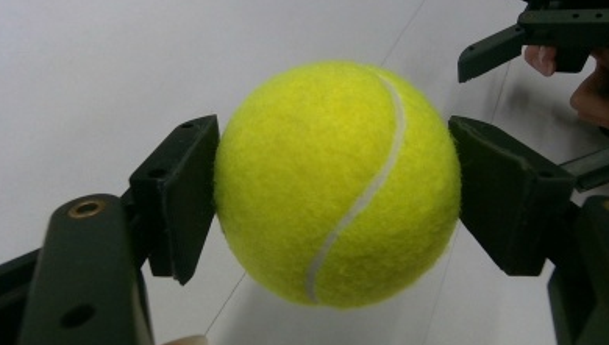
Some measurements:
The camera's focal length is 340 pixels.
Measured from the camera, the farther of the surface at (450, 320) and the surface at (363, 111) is the surface at (450, 320).
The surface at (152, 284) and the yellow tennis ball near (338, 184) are 12 cm apart.
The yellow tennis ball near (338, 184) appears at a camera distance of 7 cm.
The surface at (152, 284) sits 16 cm from the camera.
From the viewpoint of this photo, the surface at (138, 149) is 19 cm away.
